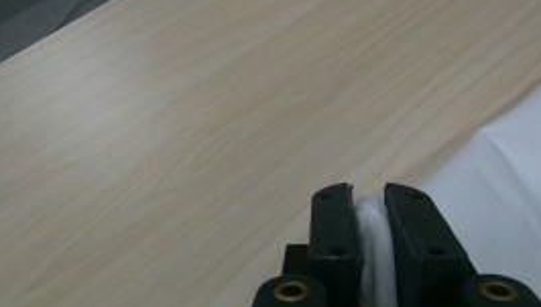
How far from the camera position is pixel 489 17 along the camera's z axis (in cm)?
27.8

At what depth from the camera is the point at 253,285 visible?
20.8 centimetres

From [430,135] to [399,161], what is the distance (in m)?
0.03

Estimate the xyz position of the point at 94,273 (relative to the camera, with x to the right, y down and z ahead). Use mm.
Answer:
(-86, 60, 228)

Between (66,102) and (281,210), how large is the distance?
0.16 m

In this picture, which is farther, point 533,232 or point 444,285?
point 533,232

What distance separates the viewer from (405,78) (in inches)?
10.31

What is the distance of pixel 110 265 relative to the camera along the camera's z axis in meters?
0.23

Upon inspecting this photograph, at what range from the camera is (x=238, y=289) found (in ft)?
0.69

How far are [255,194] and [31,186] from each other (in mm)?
130

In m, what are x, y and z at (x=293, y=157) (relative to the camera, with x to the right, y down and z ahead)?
(0.014, 0.002, 0.245)

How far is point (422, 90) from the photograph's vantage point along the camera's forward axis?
25.5 cm

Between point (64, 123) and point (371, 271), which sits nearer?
point (371, 271)

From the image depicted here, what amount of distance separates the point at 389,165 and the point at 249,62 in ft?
0.39

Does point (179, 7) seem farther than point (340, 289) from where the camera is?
Yes

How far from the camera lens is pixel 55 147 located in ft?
0.92

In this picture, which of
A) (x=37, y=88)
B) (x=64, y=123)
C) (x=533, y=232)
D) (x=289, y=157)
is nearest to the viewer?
(x=533, y=232)

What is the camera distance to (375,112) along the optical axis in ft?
0.83

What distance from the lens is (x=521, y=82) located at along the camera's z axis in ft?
0.80

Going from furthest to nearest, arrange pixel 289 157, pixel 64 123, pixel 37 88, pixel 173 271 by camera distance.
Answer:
pixel 37 88
pixel 64 123
pixel 289 157
pixel 173 271

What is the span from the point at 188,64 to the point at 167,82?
0.02 m

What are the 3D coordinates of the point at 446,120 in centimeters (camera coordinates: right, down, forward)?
(9.9, -1.9, 24.0)
